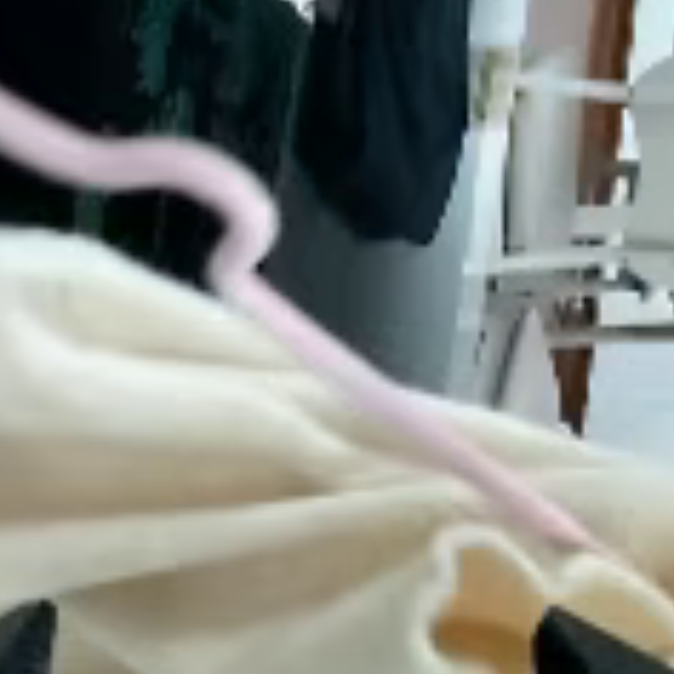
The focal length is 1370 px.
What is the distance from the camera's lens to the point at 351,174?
2.781 feet

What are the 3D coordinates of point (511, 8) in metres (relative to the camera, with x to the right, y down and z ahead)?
(0.139, -0.263, 1.132)

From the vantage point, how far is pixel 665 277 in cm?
295.6

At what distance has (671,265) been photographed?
9.678 feet

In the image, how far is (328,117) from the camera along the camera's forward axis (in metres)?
0.821

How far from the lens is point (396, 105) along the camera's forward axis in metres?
0.874

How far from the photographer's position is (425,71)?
0.907m

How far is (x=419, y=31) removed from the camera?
2.917 ft

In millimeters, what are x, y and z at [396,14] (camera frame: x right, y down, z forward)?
(36, -199, 866)

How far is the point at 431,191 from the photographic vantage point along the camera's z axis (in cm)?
94.6

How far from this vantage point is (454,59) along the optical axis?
94.8cm

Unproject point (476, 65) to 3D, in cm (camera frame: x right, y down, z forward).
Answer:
(10.5, -20.5, 106.3)
